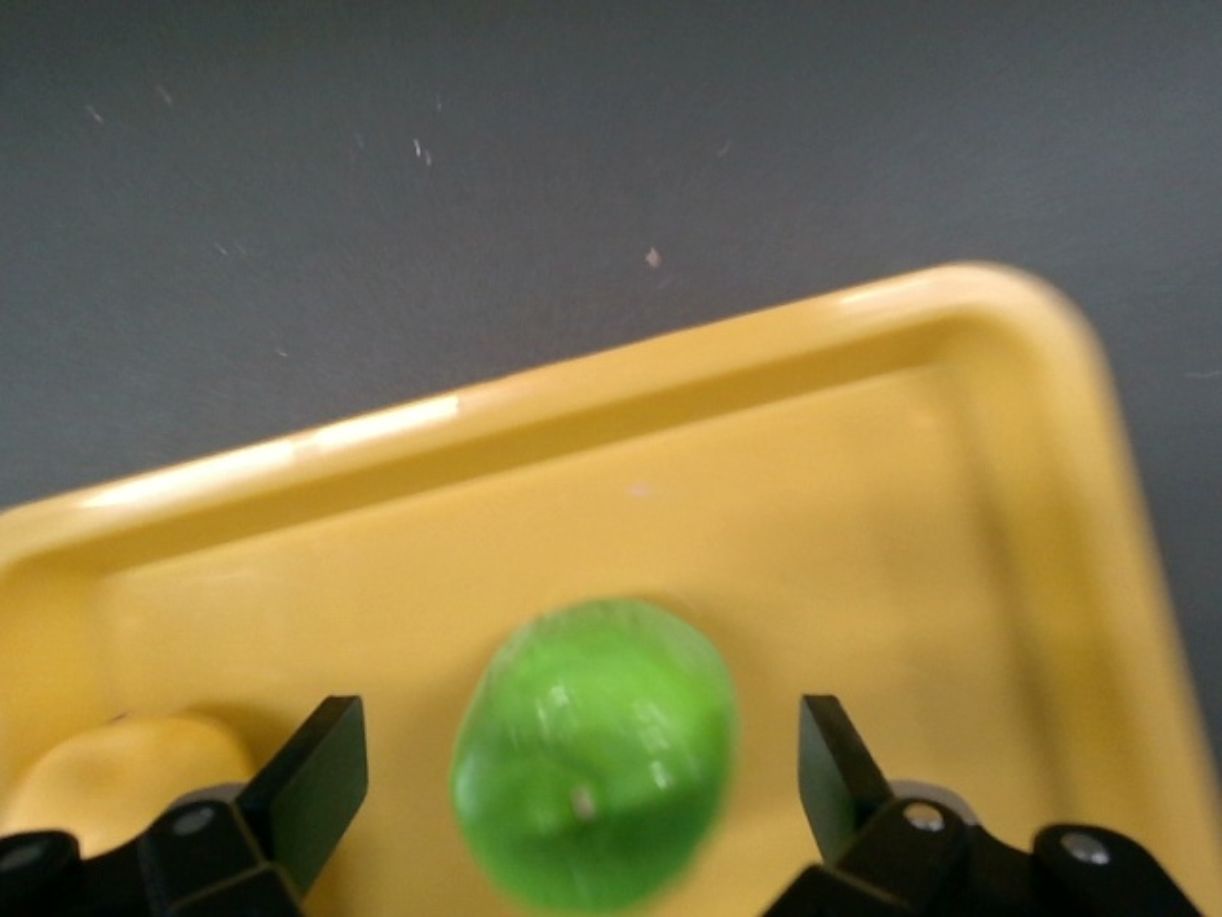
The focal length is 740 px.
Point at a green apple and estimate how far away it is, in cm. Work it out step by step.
Position in the image: (594, 774)
Edge pixels: (470, 706), (718, 806)
Apparent size = √((718 - 470)² + (806 - 706)²) = 267 px
Physical size ≈ 6.9 cm
Depth = focal length · physical size / apparent size = 740 · 6.9 / 267 = 19.1 cm
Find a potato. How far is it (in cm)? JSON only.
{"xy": [113, 774], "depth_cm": 19.1}
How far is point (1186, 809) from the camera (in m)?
0.205
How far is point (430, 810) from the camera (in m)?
0.236
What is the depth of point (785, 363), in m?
0.219
